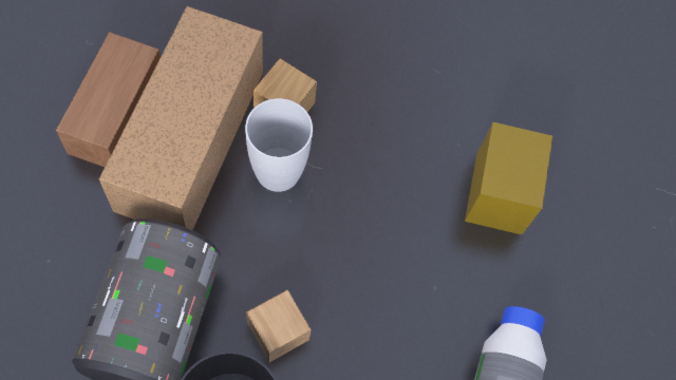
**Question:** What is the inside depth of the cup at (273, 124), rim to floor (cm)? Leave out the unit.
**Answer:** 7.1

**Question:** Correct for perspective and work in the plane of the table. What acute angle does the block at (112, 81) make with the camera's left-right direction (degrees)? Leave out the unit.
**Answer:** 71

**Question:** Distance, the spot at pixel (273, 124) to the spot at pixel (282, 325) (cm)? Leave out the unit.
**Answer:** 15.8

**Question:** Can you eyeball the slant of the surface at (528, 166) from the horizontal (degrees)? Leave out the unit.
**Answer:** 0

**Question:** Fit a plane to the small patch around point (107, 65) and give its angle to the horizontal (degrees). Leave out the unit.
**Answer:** 0

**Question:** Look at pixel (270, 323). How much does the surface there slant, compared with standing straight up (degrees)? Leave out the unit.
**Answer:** 90

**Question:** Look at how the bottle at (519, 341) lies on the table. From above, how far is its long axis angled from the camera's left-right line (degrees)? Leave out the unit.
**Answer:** 72

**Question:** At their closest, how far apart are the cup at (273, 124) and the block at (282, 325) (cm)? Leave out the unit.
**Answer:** 8.6

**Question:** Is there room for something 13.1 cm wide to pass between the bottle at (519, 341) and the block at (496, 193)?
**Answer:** no

